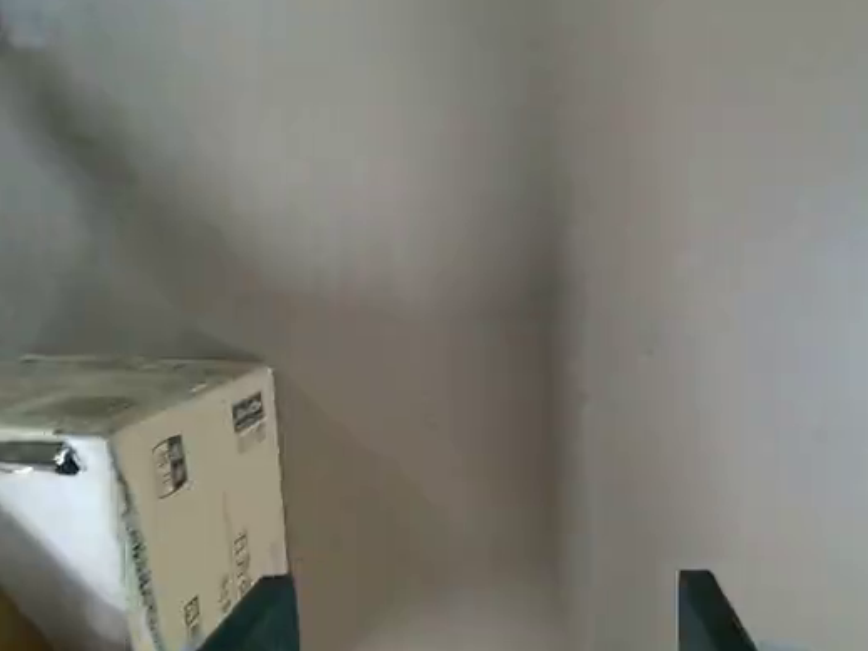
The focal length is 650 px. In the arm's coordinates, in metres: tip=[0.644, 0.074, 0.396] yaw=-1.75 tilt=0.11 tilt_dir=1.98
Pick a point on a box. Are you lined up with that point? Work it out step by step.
Box: pixel (137, 517)
Spot straight below the gripper: (564, 332)
Error right in the image ≈ -0.257 m
Error up in the image ≈ -0.090 m
Image right, in the arm's axes = (cos(yaw), sin(yaw)) = (cos(-1.75), sin(-1.75)) = (-0.178, -0.984)
Image up, in the arm's axes = (-sin(yaw), cos(yaw)) = (0.984, -0.178)
Move = error right × image right + error up × image up = -0.257 × (-0.178, -0.984) + (-0.090) × (0.984, -0.178) = (-0.043, 0.269) m
Goal = tip + move = (0.644, 0.074) + (-0.043, 0.269) = (0.601, 0.343) m
Length of the move = √((-0.043)² + 0.269²) = 0.272 m
Lined up (within 0.02 m)? 0.272 ≥ 0.02, so no
